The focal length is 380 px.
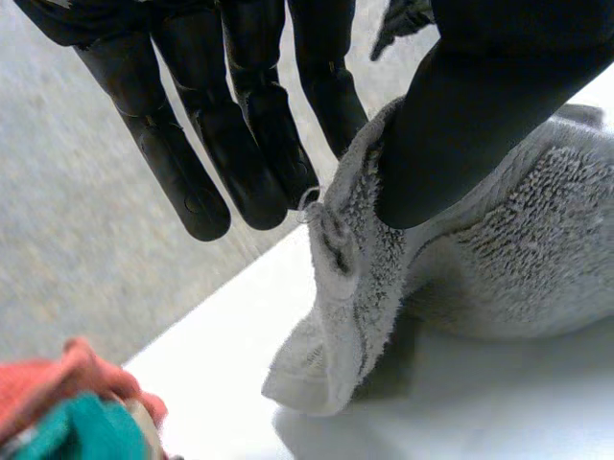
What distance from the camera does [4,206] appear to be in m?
0.538

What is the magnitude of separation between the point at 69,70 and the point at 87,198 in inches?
7.74

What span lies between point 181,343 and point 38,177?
329mm

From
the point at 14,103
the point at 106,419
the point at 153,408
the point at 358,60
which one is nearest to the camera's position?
the point at 106,419

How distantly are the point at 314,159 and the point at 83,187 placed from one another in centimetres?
42.5

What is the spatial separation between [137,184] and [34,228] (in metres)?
0.160

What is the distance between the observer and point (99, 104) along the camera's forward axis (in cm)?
59.2

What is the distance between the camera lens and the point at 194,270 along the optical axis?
0.675 meters

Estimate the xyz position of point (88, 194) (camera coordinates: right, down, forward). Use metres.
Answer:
(-0.345, -0.062, 0.589)

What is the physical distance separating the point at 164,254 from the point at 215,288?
0.366 feet

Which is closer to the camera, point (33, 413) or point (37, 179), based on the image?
point (33, 413)

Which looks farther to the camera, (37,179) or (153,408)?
(37,179)

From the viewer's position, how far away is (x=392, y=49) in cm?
88.8

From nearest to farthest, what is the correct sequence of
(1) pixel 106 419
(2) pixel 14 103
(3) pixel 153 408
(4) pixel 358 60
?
(1) pixel 106 419
(3) pixel 153 408
(2) pixel 14 103
(4) pixel 358 60

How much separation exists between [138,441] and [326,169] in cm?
65.2

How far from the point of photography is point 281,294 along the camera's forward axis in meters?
0.576

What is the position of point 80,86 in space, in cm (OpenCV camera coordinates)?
(-35.3, -22.7, 57.8)

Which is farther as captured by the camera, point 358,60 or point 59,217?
point 358,60

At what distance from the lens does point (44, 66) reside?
1.820 feet

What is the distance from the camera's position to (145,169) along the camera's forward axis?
2.063 ft

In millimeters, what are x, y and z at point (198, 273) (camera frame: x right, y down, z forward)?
(-198, 73, 678)

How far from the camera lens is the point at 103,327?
605 mm

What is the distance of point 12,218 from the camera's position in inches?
21.38
